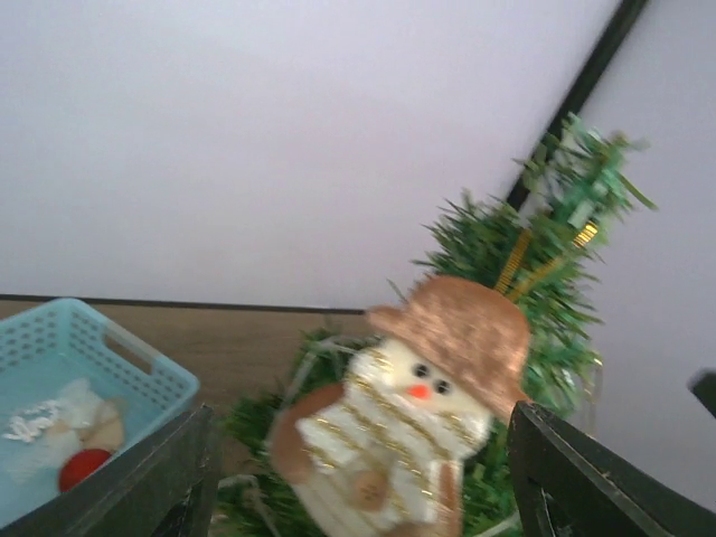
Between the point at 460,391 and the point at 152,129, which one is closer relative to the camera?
the point at 460,391

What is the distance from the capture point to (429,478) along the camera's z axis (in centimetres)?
14.7

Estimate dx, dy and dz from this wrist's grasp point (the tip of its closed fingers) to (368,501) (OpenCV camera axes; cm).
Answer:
(0.2, 5.1, 6.8)

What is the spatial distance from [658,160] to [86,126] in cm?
82.5

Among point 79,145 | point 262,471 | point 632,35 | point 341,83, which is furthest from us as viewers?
point 632,35

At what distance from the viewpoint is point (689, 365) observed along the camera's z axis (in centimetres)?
63.0

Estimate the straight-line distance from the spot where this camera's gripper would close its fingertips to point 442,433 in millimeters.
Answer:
61

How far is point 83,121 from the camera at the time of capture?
0.533m

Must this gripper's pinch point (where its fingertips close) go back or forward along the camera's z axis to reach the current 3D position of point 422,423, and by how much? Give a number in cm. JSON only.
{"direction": "forward", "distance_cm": 5.5}

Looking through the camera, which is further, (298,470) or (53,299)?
(53,299)

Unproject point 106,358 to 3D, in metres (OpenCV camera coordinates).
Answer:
(-0.313, 0.105, 0.531)

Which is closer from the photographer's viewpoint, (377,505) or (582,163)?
(582,163)

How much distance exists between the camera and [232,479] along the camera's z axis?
0.925ft

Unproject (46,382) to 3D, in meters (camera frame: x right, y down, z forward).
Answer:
(-0.375, 0.130, 0.514)

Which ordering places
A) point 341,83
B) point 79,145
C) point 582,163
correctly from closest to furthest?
point 582,163, point 79,145, point 341,83

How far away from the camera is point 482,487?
0.660ft

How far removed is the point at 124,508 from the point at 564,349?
0.196 metres

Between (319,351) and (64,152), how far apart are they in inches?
19.77

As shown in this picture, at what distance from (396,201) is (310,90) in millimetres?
262

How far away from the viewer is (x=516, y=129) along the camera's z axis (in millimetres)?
812

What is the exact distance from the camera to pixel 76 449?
1.498 ft

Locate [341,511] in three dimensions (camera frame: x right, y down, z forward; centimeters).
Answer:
(-0.8, 9.5, 17.3)

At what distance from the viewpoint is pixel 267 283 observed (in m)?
0.797

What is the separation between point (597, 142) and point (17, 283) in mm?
747

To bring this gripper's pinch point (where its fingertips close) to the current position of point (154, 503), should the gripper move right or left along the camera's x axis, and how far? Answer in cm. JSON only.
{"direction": "left", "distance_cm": 3.3}

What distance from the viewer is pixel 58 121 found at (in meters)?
0.523

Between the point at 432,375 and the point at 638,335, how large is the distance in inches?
26.95
